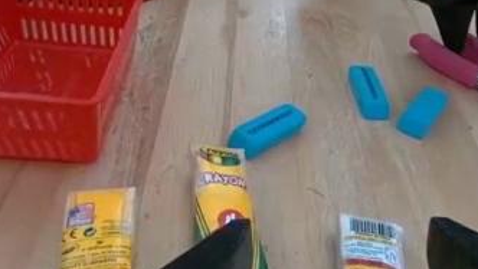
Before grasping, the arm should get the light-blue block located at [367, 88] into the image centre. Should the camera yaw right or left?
right
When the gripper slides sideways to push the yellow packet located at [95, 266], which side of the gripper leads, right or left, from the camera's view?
left
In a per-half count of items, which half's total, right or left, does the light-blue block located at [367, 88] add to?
right
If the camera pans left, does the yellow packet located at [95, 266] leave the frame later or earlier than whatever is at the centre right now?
later
